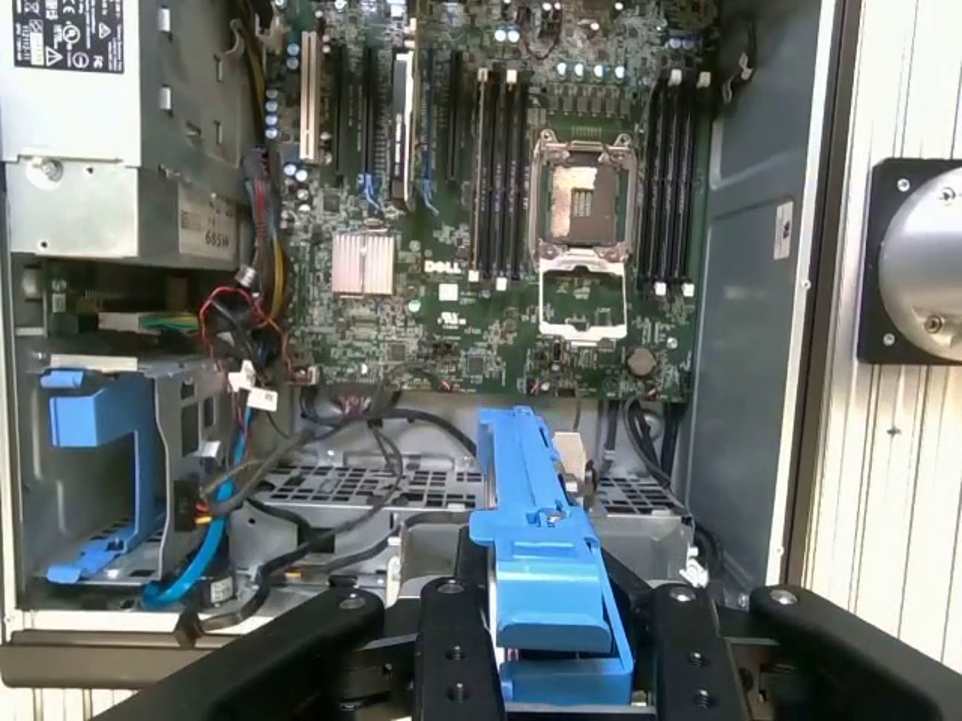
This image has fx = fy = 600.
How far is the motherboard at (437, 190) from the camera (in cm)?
44.5
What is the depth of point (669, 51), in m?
0.435
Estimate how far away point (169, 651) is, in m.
0.308
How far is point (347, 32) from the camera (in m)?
0.427
